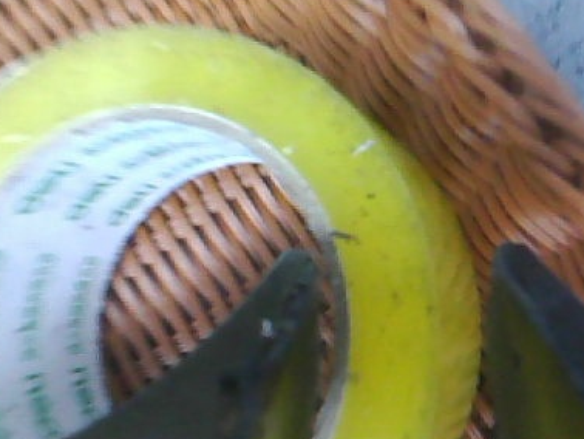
<question>Does the yellow tape lie closer than 2.5 centimeters to the tips of the claw? Format: JSON</question>
<answer>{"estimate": true}</answer>
